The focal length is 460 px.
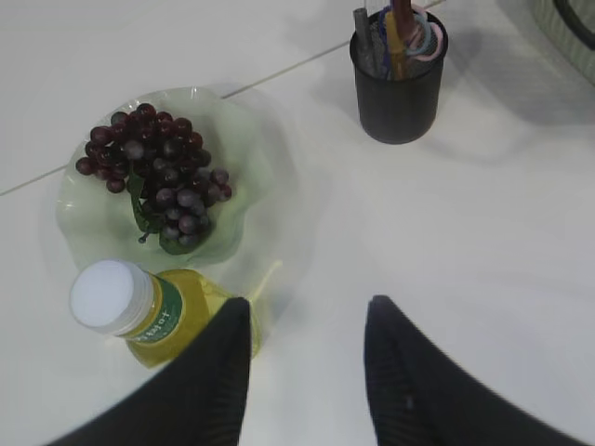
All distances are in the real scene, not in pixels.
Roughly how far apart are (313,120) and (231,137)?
0.093m

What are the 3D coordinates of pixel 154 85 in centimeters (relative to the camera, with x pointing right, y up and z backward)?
(-17.9, 15.3, -57.5)

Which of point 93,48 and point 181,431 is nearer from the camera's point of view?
point 181,431

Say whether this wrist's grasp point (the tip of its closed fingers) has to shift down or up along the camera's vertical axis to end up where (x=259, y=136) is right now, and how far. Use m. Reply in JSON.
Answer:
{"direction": "up", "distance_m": 0.104}

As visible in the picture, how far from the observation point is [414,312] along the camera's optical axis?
40.8 cm

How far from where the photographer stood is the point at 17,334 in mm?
479

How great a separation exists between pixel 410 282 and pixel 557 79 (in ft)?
0.855

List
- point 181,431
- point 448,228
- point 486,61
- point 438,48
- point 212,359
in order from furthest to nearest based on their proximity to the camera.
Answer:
point 486,61
point 448,228
point 438,48
point 212,359
point 181,431

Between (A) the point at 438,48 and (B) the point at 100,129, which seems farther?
(B) the point at 100,129

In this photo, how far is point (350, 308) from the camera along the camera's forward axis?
1.380 ft

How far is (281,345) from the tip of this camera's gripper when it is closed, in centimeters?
31.5

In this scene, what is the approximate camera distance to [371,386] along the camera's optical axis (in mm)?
109

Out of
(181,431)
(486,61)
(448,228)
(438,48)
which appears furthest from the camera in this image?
(486,61)

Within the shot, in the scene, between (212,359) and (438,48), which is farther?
(438,48)

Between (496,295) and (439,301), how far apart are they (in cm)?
4.8

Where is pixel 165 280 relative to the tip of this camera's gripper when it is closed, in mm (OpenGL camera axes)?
(-88, -15, -176)

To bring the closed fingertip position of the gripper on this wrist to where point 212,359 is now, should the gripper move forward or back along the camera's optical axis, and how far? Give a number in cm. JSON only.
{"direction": "back", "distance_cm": 3.4}

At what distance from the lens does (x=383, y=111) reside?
16.77 inches

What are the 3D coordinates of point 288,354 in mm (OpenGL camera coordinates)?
(-9, -133, -416)

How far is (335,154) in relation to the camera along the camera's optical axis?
1.596ft

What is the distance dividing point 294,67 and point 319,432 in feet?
1.276

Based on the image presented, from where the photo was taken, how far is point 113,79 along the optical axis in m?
0.593

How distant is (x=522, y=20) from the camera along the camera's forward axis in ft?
1.657

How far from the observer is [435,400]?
0.073 m

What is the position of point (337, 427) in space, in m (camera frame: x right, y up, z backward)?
(0.033, -0.184, -0.386)

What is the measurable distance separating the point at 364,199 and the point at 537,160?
0.547ft

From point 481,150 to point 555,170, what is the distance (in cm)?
6.8
